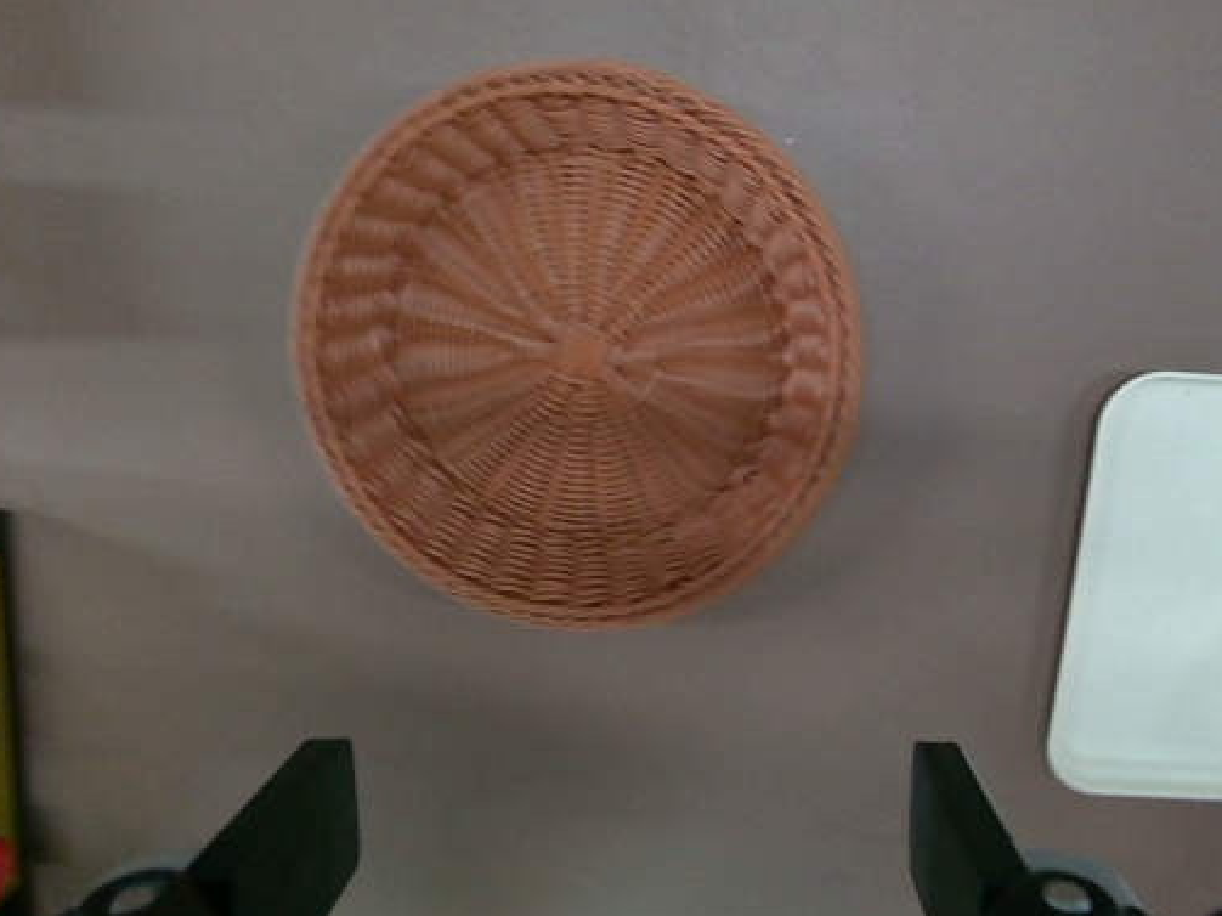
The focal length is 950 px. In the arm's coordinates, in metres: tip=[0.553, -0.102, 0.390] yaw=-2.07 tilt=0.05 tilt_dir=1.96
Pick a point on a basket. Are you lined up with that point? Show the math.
Basket: at (579, 343)
Where the gripper would land: (705, 412)
Offset right in the image ≈ -0.069 m
Offset up in the image ≈ 0.039 m
Image right, in the arm's axes = (cos(yaw), sin(yaw)) = (cos(-2.07), sin(-2.07)) = (-0.479, -0.878)
Image up, in the arm's axes = (-sin(yaw), cos(yaw)) = (0.878, -0.479)
Move = offset right × image right + offset up × image up = -0.069 × (-0.479, -0.878) + 0.039 × (0.878, -0.479) = (0.067, 0.042) m
Target = tip + move = (0.553, -0.102) + (0.067, 0.042) = (0.620, -0.060) m
Distance to move = √(0.067² + 0.042²) = 0.079 m
Lined up (within 0.02 m)? 0.079 ≥ 0.02, so no
